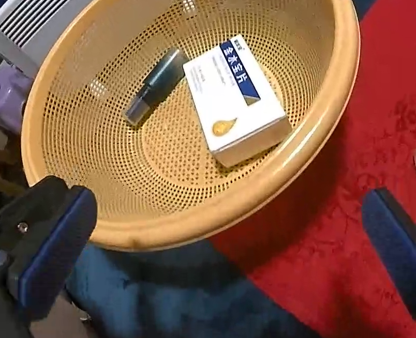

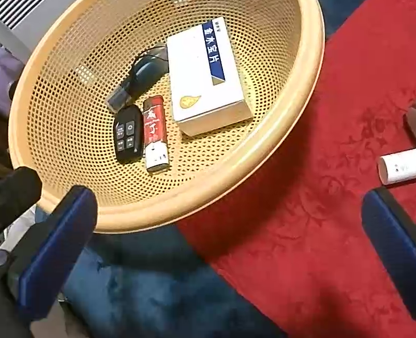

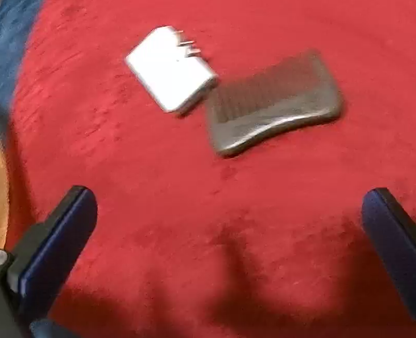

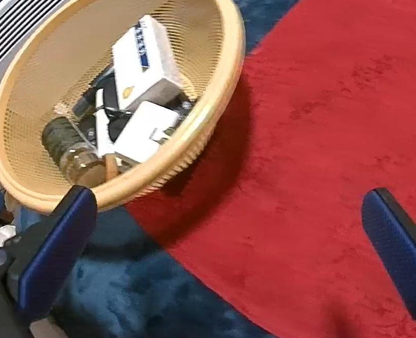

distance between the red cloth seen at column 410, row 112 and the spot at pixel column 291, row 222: 0.157 m.
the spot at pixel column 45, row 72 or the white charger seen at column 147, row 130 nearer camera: The white charger seen at column 147, row 130.
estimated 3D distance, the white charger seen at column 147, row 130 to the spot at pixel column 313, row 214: 0.164 m.
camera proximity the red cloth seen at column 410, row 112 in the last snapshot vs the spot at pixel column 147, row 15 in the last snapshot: The red cloth seen at column 410, row 112 in the last snapshot.
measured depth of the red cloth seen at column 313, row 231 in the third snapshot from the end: 0.240 m.
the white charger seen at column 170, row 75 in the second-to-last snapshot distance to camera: 0.224 m.
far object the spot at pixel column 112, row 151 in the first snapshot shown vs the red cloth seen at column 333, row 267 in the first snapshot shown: The spot at pixel column 112, row 151 in the first snapshot shown.
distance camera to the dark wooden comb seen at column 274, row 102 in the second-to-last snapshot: 0.201 m.
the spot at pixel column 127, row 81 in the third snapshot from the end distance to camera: 0.318 m.
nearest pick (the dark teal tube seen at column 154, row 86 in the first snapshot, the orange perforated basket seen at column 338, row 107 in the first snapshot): The orange perforated basket.
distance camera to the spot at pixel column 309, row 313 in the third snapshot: 0.185 m.
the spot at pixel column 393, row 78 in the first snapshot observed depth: 0.238 m.
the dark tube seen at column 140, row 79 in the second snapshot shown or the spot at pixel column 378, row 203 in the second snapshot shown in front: The spot at pixel column 378, row 203 in the second snapshot shown.
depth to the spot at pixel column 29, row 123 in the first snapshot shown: 0.236 m.
